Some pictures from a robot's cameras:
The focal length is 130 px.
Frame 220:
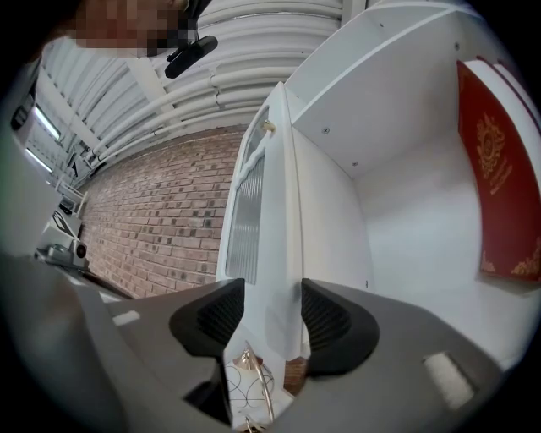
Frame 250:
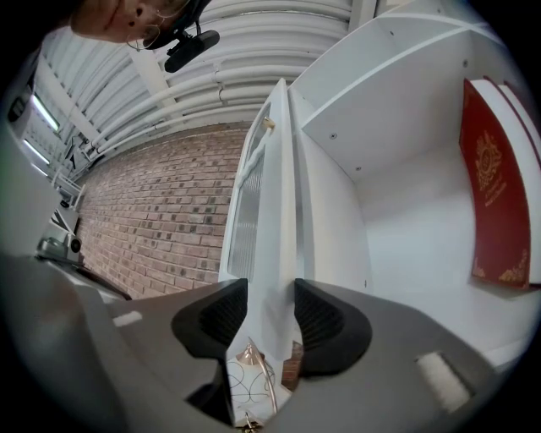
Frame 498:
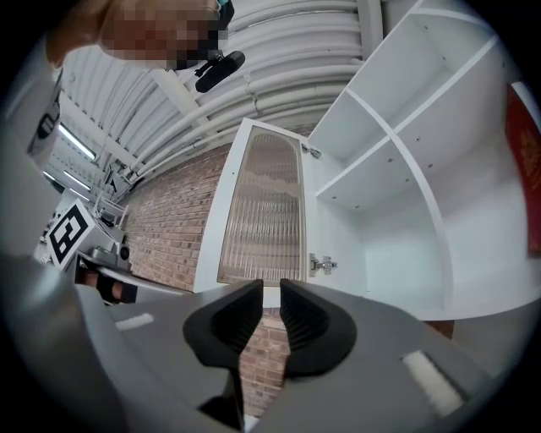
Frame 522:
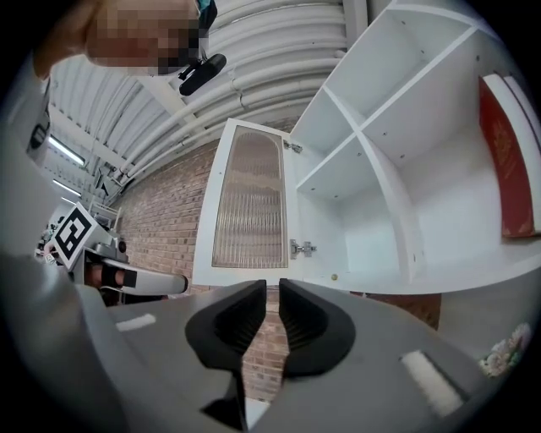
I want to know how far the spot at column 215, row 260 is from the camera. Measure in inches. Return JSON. {"estimate_in": 11.6}
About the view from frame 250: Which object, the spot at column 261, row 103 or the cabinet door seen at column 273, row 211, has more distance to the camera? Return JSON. {"estimate": "spot at column 261, row 103"}
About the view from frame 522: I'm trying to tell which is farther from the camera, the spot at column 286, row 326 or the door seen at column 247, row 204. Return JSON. {"estimate": "door seen at column 247, row 204"}
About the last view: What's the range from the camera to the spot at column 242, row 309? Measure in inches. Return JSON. {"estimate_in": 2.7}
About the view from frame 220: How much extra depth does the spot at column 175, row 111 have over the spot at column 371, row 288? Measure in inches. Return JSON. {"estimate_in": 24.5}
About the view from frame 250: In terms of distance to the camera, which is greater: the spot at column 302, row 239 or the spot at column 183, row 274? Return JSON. {"estimate": "spot at column 183, row 274"}
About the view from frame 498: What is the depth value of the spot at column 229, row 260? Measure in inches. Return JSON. {"estimate_in": 10.2}
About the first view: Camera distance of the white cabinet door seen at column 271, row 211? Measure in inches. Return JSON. {"estimate_in": 5.4}
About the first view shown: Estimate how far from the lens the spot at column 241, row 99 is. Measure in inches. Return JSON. {"estimate_in": 31.4}
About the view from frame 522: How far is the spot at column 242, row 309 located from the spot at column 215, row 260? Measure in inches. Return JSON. {"estimate_in": 10.3}
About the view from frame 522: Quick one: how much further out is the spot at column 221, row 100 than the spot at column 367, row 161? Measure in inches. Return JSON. {"estimate_in": 30.8}
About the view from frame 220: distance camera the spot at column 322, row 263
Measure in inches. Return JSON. {"estimate_in": 5.2}
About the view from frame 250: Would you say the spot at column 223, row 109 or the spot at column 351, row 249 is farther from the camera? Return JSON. {"estimate": "spot at column 223, row 109"}
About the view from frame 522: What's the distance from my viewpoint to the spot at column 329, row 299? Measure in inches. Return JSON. {"estimate_in": 2.6}
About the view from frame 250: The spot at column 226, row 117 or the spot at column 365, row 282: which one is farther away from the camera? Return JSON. {"estimate": "spot at column 226, row 117"}
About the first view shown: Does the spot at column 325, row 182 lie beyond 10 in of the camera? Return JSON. {"estimate": false}
